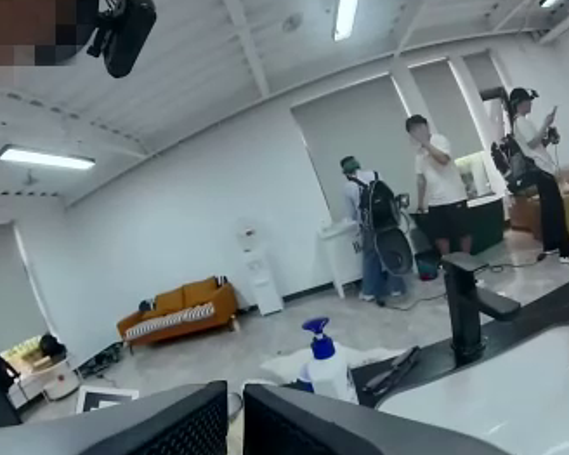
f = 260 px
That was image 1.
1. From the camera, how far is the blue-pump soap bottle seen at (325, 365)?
Around 0.34 meters
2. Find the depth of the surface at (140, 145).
Around 3.27 meters
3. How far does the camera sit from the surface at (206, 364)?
Around 2.34 meters
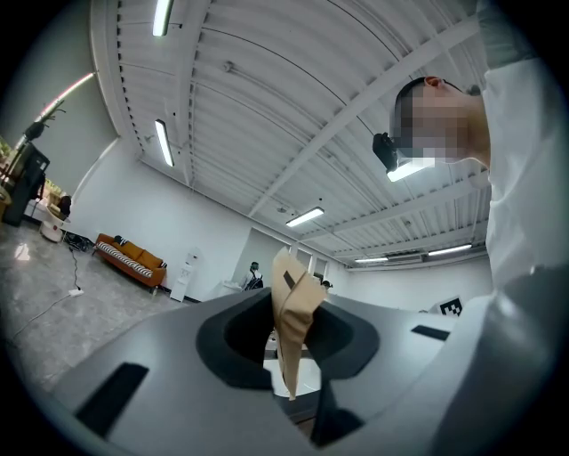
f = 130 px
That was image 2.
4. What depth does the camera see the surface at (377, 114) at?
Around 1.03 meters
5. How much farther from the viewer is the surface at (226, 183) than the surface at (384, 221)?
Around 0.40 meters
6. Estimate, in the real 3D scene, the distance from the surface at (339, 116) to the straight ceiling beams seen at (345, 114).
Around 0.11 meters
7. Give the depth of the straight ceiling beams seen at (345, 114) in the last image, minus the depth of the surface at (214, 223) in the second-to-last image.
-2.47 meters
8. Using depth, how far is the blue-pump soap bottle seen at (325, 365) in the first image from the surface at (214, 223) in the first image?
Around 3.35 meters
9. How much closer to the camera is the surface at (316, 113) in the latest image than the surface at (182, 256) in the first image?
2.28 meters
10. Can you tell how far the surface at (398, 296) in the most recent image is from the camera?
Around 3.43 meters
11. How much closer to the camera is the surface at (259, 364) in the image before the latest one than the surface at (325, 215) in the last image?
1.04 meters
